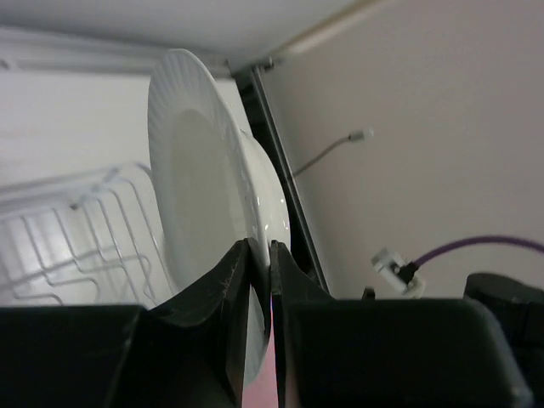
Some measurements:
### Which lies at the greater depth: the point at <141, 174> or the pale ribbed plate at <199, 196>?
the point at <141, 174>

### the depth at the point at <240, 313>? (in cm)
approximately 10.9 centimeters

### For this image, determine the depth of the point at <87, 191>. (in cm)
approximately 40.2 centimeters

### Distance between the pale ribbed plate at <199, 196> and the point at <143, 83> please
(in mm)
approximately 351 millimeters

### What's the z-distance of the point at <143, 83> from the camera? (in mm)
approximately 498 millimeters

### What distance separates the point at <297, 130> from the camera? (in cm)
approximately 88.5 centimeters

